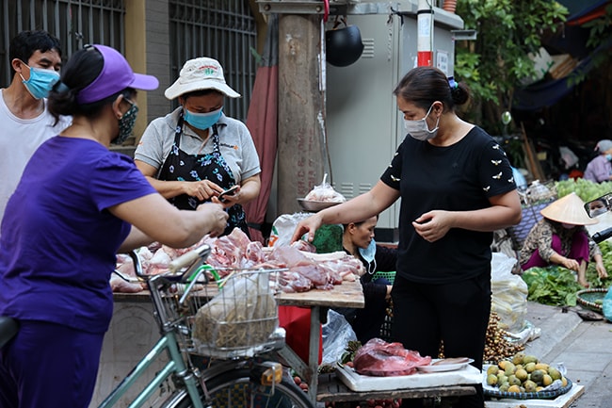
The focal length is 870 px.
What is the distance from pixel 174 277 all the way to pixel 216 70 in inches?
75.6

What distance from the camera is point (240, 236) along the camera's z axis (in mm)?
4535

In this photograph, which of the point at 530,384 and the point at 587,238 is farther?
the point at 587,238

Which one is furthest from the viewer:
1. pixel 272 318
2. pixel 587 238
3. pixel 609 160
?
pixel 609 160

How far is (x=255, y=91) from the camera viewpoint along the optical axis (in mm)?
7980

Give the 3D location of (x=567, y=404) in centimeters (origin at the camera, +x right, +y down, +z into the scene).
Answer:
(170, 131, 565)

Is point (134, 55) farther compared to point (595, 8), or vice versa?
point (595, 8)

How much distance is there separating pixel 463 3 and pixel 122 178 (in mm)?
11138

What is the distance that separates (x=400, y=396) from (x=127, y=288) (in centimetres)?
140

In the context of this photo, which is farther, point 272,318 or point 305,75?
point 305,75

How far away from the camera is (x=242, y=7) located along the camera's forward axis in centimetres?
1005

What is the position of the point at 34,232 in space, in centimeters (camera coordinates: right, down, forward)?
(-90, 9, 287)

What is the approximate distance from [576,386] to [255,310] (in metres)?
3.48

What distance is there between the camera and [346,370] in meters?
4.34

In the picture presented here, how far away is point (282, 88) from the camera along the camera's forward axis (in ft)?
25.4

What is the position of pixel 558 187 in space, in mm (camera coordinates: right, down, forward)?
(3265, -207, 11188)

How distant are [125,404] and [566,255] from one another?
591 cm

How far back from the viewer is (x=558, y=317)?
830cm

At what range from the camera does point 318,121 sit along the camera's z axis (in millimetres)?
7738

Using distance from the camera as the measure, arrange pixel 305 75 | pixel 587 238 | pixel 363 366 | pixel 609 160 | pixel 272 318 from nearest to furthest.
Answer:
pixel 272 318 < pixel 363 366 < pixel 305 75 < pixel 587 238 < pixel 609 160

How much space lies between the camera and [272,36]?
26.1 ft

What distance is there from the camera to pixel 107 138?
10.1 ft

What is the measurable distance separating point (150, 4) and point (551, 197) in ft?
16.9
